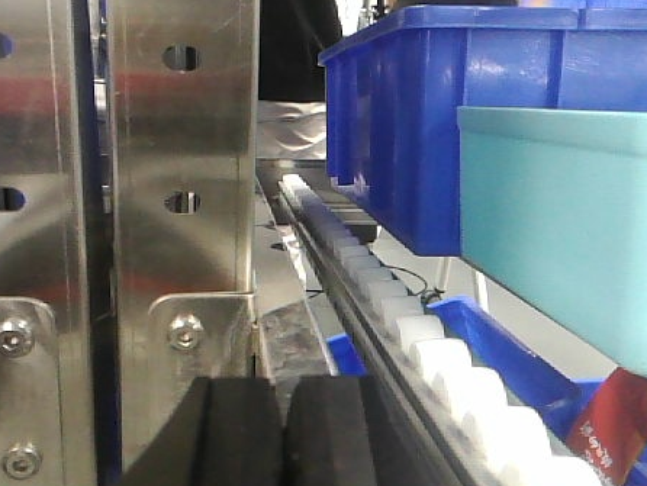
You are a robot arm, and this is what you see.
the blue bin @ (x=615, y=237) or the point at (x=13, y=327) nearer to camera The point at (x=13, y=327)
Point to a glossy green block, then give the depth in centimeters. Not in this picture
